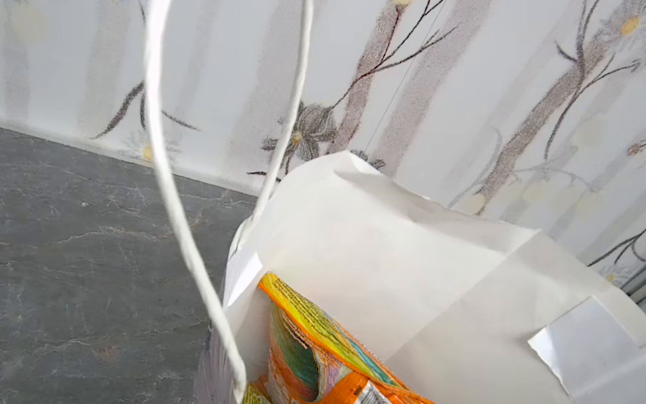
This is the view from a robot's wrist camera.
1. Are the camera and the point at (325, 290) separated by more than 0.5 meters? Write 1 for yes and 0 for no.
0
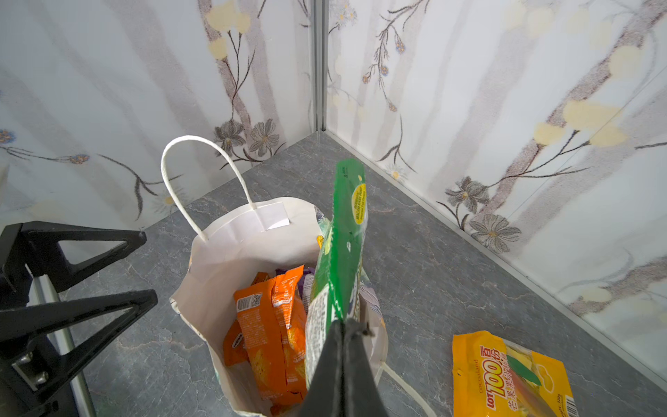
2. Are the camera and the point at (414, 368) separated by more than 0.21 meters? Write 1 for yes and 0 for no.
1
